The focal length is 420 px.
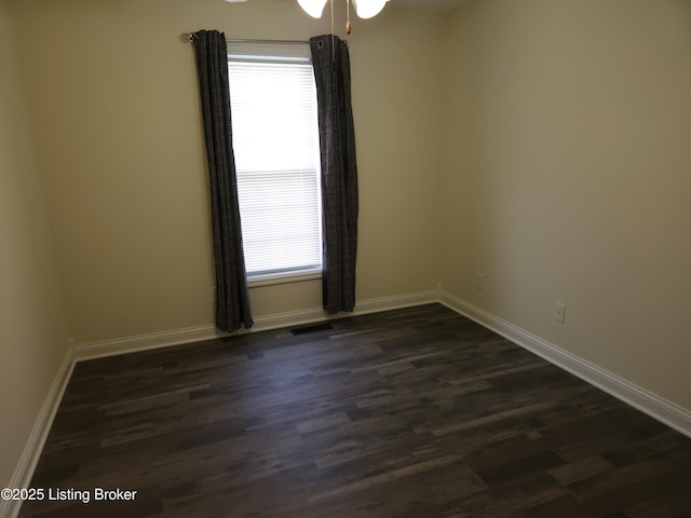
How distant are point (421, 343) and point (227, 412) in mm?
1509

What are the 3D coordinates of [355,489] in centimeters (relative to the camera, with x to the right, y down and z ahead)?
(4, 99, 181)

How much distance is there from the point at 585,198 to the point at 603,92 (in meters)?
0.58

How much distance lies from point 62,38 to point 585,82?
3.24 meters

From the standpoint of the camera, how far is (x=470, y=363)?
9.48 feet

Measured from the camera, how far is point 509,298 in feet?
10.6

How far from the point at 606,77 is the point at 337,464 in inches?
96.7

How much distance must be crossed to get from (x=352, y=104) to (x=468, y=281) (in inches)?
70.8

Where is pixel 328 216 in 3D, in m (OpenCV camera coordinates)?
(-0.14, -0.35, 3.47)

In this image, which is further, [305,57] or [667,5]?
[305,57]

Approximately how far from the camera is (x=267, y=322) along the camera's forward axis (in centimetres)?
357

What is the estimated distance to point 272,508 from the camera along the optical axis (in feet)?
5.67

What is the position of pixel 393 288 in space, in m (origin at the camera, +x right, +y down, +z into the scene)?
(0.45, 0.28, 3.96)

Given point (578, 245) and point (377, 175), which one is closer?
point (578, 245)

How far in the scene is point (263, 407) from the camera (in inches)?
96.2

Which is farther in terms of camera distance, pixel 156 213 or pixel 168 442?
pixel 156 213

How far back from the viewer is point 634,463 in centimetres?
191

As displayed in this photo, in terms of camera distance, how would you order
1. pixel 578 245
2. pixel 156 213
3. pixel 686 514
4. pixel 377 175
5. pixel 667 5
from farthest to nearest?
pixel 377 175 > pixel 156 213 > pixel 578 245 > pixel 667 5 > pixel 686 514

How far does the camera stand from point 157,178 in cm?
307

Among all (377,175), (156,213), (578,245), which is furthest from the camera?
(377,175)

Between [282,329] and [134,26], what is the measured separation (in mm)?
2443

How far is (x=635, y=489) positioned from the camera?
1771 millimetres

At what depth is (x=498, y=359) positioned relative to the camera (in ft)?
9.58
